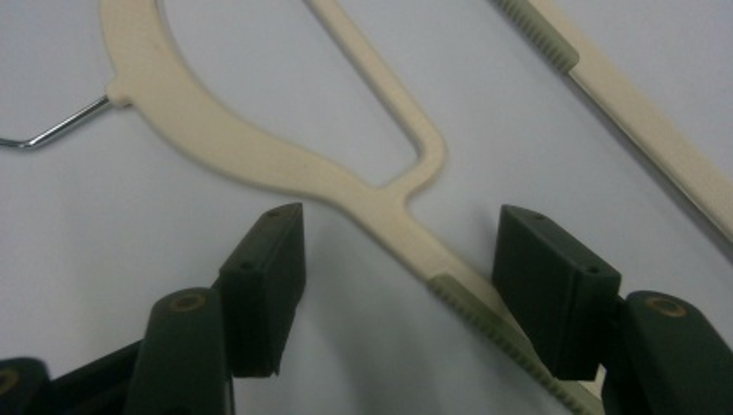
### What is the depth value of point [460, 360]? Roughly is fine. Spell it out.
Ten centimetres

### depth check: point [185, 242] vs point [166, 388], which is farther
Point [185, 242]

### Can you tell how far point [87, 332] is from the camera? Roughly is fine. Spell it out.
Ten centimetres

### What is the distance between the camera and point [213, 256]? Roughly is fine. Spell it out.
Eleven centimetres

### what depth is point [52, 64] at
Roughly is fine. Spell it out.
Twelve centimetres

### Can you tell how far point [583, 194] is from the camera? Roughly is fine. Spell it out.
Eleven centimetres

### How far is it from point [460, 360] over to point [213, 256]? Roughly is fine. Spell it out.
Seven centimetres

